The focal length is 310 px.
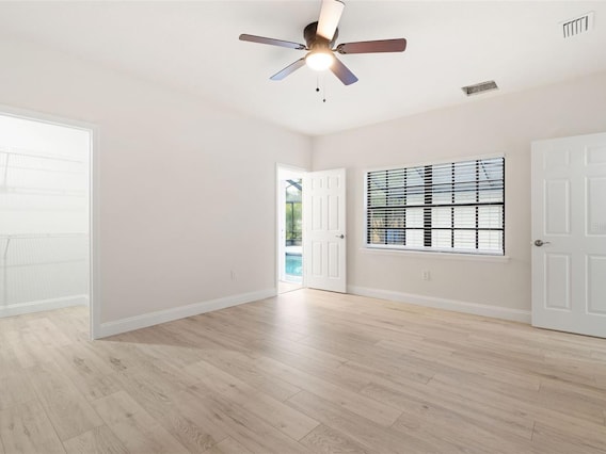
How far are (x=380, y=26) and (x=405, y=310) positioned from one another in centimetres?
339

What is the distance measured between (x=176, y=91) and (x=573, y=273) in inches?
198

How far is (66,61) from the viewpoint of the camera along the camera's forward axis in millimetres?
2920

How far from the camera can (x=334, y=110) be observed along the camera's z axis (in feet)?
14.6

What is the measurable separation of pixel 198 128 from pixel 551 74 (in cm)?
412

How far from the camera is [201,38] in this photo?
8.89 ft

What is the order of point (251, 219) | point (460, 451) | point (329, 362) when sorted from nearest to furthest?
point (460, 451), point (329, 362), point (251, 219)

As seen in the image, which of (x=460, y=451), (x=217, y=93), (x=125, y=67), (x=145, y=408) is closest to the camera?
(x=460, y=451)

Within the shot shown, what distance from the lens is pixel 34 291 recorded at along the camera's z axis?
408 cm

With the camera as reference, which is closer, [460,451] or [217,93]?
[460,451]

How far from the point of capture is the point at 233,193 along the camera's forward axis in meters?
4.47

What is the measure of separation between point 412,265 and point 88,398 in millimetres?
4136

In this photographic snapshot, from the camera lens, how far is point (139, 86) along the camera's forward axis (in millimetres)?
3438

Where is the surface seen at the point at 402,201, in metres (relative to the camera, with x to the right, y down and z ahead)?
(1.56, -0.40, 4.94)

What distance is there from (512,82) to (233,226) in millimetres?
3894

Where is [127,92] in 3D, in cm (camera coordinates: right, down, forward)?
(-195, -150, 335)

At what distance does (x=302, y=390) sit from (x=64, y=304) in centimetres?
403

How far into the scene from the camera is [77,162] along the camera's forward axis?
4.52 m

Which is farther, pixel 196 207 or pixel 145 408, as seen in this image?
pixel 196 207

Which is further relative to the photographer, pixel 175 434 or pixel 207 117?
pixel 207 117

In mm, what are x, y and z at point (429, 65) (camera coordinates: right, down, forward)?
(1290, -1659, 3228)

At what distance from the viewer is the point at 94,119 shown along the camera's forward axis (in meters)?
3.11

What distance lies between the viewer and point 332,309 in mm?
4322
